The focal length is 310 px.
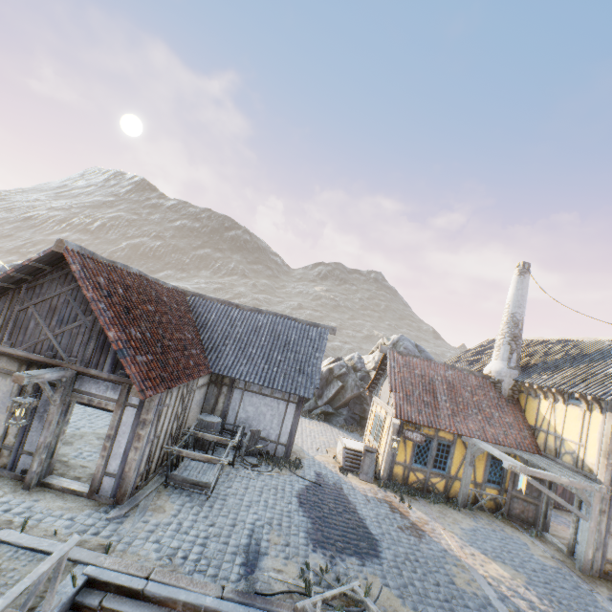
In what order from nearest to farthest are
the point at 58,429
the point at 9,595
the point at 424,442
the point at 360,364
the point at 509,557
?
the point at 9,595 < the point at 58,429 < the point at 509,557 < the point at 424,442 < the point at 360,364

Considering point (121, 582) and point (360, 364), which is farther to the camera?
point (360, 364)

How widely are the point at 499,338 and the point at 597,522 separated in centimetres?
812

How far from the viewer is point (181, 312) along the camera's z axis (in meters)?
13.1

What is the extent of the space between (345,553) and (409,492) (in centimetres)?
595

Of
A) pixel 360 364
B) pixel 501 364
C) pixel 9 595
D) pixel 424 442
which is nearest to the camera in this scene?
pixel 9 595

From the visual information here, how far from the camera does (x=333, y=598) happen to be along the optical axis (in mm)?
6453

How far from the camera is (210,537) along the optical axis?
7.42 m

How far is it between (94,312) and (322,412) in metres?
17.1

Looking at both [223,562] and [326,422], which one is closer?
[223,562]

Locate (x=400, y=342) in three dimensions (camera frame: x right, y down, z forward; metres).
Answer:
(7.23, 2.83, 23.50)

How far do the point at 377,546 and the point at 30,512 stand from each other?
343 inches

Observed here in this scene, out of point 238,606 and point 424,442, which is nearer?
point 238,606

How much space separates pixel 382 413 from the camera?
15.2 meters

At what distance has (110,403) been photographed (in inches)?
312

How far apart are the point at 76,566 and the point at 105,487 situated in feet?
7.00

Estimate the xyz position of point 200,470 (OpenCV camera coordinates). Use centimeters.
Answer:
(-355, 554, 1027)

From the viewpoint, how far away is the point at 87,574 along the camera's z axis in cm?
565

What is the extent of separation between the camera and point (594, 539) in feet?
33.9

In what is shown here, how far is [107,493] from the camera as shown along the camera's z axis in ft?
25.4

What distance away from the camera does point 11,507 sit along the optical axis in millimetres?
6777

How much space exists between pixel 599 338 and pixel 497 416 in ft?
21.4

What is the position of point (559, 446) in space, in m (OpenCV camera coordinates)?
(10.33, 5.70, 12.45)
